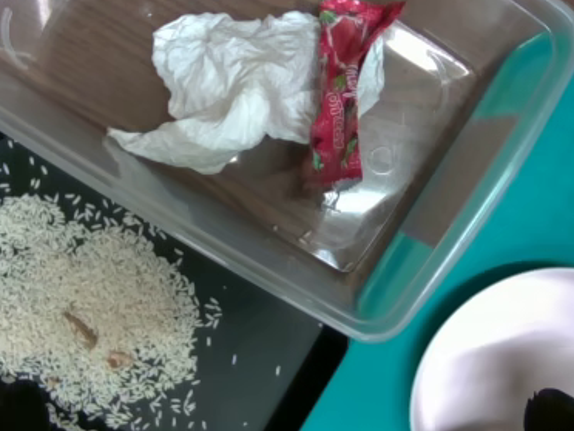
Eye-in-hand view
Q1. depth check: the surface at column 54, row 64 beyond the surface at column 68, row 158? Format: JSON
A1. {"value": true}

Q2. From where this photo was taken, how far away is the surface at column 116, row 258? Measure in centimeters. Format: JSON
A2. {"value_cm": 33.1}

Q3. How far off is the surface at column 486, row 396 from the surface at column 59, row 115? Measure in centimeters. Format: JSON
A3. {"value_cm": 33.9}

